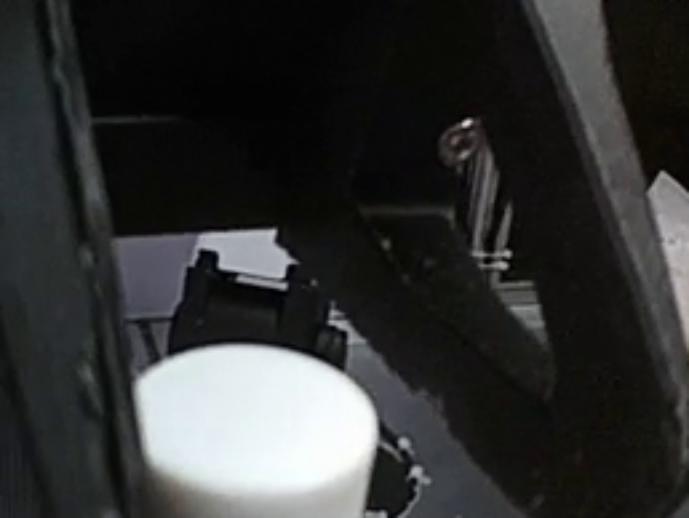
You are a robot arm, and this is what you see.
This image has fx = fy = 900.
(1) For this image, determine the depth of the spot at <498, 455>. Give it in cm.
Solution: 8.3
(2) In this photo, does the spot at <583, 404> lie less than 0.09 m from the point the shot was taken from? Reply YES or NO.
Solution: YES
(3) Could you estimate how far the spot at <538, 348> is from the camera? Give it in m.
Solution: 0.088
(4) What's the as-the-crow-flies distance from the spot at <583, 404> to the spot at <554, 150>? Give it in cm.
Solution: 2.1
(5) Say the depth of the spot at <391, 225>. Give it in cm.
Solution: 11.3
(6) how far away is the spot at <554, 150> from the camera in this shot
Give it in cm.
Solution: 7.4
